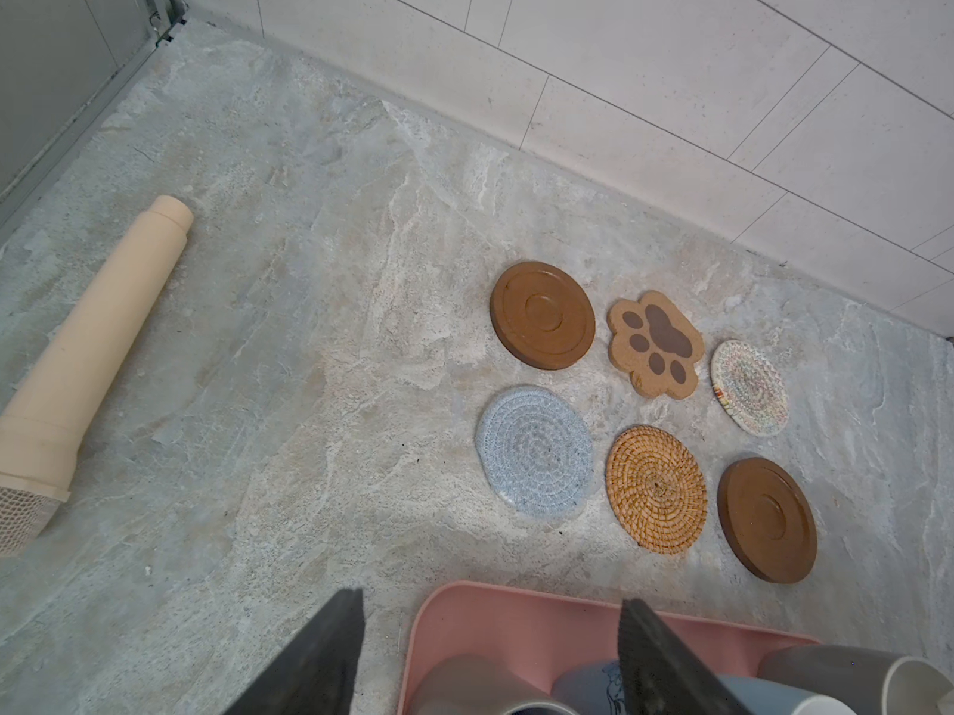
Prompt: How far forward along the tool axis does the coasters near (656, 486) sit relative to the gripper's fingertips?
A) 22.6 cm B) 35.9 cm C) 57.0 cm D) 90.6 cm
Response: A

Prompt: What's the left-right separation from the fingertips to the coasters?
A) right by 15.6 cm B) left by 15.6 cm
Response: A

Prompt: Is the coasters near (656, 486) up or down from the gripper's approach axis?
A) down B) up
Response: A

